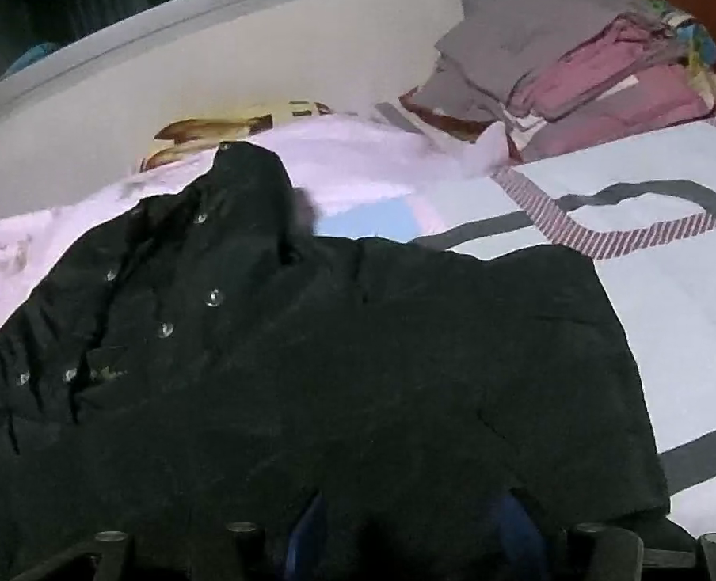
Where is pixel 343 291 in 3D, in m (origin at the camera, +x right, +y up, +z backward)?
(-0.007, -0.001, -0.289)

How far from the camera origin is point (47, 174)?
63.12 inches

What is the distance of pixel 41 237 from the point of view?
0.874 metres

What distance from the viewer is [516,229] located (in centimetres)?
39.1

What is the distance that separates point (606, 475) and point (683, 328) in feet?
0.436

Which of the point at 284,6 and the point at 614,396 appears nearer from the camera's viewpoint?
the point at 614,396

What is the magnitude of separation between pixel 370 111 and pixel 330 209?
1.158m

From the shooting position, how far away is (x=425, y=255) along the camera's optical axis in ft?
1.009

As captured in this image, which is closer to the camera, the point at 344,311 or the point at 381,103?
the point at 344,311

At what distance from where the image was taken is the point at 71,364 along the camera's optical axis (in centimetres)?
33.4

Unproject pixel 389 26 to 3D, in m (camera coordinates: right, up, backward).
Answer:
(0.077, 0.782, -1.623)

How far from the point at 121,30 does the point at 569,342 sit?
168.9 cm

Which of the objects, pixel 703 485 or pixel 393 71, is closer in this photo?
pixel 703 485

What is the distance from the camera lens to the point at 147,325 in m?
0.350

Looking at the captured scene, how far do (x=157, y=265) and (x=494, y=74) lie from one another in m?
1.055

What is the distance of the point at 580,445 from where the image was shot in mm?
196

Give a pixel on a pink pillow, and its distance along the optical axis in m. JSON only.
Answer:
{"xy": [17, 256], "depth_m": 0.900}

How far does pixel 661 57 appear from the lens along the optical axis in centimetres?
106.6
